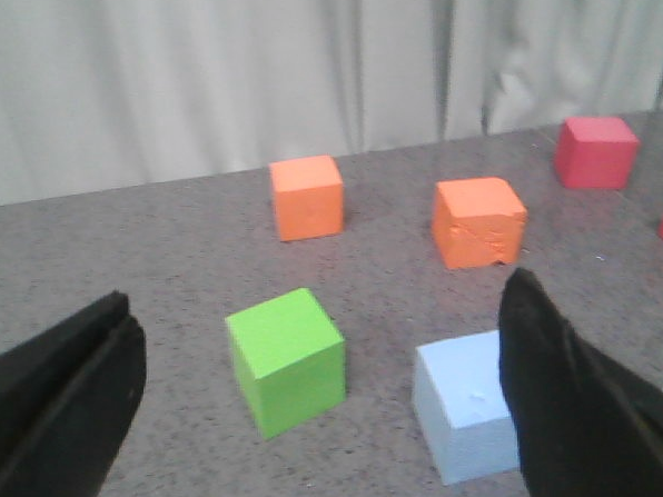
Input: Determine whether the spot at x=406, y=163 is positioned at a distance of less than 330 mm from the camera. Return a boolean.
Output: False
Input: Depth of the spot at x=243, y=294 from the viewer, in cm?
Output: 48
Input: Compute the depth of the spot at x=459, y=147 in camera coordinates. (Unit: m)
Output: 0.68
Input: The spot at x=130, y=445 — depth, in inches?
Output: 15
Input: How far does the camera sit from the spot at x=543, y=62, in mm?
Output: 659
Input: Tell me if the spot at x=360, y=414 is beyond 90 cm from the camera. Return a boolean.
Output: False
